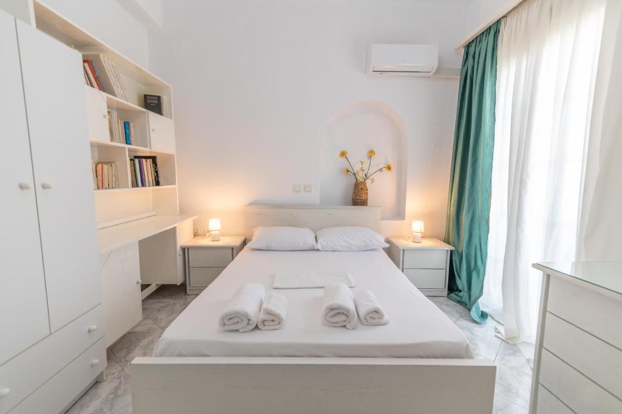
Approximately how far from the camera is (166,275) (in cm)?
255

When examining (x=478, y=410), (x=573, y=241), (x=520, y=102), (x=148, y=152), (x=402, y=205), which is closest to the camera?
(x=478, y=410)

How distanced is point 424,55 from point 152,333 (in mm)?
3248

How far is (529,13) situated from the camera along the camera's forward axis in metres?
1.87

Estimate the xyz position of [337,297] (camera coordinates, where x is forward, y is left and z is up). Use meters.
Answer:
(1.34, -0.13, -0.44)

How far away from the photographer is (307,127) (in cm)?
283

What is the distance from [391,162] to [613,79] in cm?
182

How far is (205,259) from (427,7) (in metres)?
3.23

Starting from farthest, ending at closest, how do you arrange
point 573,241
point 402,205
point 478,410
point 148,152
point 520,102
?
point 402,205 → point 148,152 → point 520,102 → point 573,241 → point 478,410

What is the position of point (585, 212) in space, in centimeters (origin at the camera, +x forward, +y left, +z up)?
(145, -144, -3)

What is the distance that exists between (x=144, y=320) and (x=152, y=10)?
2717 millimetres

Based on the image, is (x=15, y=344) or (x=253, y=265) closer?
(x=15, y=344)

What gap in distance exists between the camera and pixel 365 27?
270 cm

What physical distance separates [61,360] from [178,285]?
1.58 meters

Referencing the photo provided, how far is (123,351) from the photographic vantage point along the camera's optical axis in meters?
1.84

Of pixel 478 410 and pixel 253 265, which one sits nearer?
pixel 478 410

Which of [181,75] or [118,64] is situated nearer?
[118,64]

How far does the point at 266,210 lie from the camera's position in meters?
2.81

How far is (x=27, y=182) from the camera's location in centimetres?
116

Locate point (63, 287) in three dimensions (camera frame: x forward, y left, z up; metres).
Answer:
(1.33, 1.19, -0.38)

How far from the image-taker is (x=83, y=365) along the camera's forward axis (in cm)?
143

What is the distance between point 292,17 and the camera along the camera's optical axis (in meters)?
2.68

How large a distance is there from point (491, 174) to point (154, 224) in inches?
111
